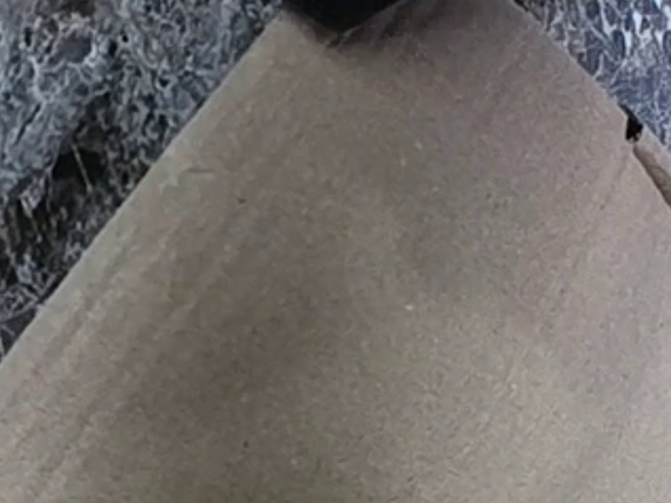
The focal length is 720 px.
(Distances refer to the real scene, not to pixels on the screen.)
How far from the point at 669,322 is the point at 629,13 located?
131 millimetres

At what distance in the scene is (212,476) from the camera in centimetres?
8.7

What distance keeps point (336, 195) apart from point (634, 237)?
0.191 ft

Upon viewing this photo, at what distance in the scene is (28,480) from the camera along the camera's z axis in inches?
3.12

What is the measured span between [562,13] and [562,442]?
5.26 inches

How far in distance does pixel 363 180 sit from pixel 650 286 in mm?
61

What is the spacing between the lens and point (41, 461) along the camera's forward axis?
0.08 meters

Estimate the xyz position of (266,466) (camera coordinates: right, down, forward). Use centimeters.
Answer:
(-0.8, 2.8, 9.0)

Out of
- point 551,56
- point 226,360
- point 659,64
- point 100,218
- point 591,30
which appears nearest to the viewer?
point 226,360

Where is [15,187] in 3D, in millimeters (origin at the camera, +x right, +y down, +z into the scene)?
(-58, -12, 123)

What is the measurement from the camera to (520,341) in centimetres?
10.8

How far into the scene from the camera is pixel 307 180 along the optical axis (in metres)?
0.09

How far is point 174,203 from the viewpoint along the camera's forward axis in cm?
8.7

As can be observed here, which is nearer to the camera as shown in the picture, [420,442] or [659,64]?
[420,442]

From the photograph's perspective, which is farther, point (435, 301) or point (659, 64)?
point (659, 64)

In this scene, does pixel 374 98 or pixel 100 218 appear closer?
pixel 374 98

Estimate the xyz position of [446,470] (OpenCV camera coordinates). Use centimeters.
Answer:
(1.7, 3.2, 10.2)

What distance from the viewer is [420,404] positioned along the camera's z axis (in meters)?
0.10

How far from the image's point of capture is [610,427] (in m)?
0.12

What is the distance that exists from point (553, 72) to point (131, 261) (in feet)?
0.23

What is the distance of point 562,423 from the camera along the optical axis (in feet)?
0.37

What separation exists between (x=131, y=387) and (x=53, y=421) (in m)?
0.01

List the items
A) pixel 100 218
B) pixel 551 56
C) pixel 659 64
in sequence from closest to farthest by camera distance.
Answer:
pixel 551 56 → pixel 100 218 → pixel 659 64
